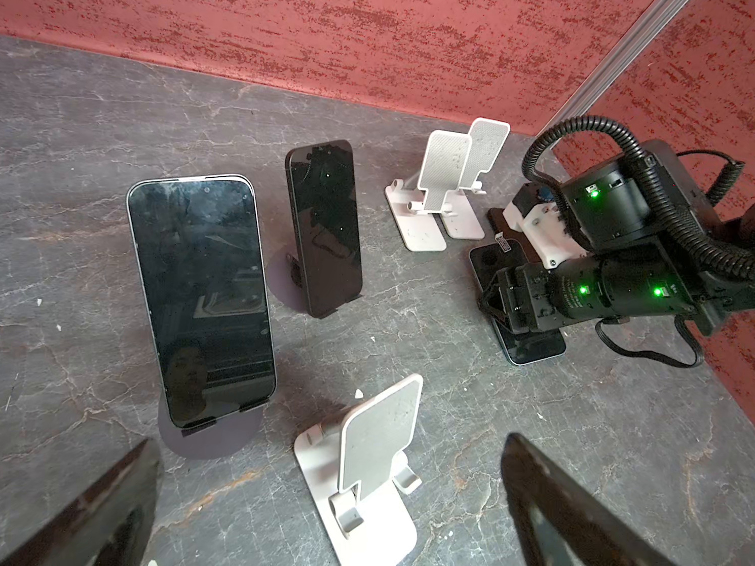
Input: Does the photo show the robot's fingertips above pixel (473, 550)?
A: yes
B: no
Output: A: yes
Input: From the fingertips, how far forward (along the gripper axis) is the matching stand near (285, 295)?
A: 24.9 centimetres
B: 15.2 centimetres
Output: A: 24.9 centimetres
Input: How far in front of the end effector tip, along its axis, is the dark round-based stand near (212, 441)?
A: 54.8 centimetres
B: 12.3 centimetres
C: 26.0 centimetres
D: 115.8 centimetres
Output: B: 12.3 centimetres
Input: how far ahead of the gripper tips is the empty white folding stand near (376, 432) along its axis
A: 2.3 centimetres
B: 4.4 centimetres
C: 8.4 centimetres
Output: C: 8.4 centimetres
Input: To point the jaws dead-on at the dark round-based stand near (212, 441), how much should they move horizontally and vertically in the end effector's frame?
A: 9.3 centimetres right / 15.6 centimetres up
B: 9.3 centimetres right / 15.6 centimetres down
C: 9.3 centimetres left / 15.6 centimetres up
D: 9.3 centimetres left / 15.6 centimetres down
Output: D: 9.3 centimetres left / 15.6 centimetres down
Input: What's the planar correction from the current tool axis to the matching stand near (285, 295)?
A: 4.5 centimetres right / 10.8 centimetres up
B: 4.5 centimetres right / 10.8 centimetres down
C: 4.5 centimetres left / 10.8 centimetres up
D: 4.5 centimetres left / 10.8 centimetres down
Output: D: 4.5 centimetres left / 10.8 centimetres down
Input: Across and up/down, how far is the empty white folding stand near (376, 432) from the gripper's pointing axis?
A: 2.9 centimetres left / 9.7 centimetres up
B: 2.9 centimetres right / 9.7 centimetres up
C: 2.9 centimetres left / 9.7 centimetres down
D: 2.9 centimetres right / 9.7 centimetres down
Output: D: 2.9 centimetres right / 9.7 centimetres down
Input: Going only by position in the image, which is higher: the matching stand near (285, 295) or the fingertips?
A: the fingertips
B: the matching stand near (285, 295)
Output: B: the matching stand near (285, 295)
